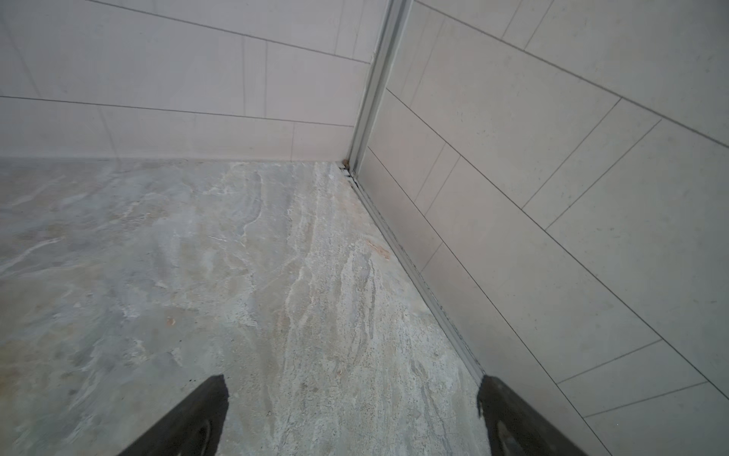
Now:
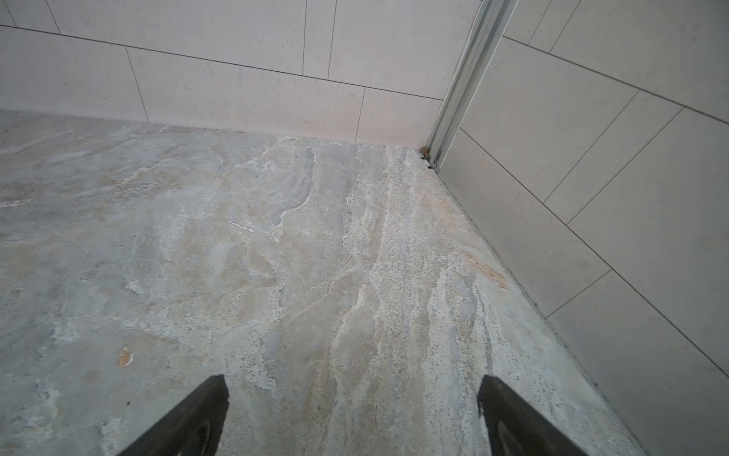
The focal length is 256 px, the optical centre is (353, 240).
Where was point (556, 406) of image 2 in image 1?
[405, 315]
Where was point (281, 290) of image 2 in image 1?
[252, 275]
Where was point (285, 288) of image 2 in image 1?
[254, 274]
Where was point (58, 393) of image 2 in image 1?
[141, 341]
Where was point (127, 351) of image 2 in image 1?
[170, 319]
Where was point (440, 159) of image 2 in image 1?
[357, 168]
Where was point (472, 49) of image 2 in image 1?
[368, 95]
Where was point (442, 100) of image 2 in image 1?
[353, 127]
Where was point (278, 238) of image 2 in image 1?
[244, 244]
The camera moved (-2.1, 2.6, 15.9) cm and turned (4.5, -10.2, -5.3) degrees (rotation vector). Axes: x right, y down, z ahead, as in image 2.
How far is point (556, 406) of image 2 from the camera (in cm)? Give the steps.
Same point in image 1: (405, 315)
Lens distortion: small, but non-square pixels can throw off triangulation
Depth by eye ≈ 18.7 cm
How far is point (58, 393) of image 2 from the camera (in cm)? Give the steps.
Same point in image 1: (141, 341)
Lens distortion: small, but non-square pixels can throw off triangulation
Depth by eye ≈ 14.0 cm
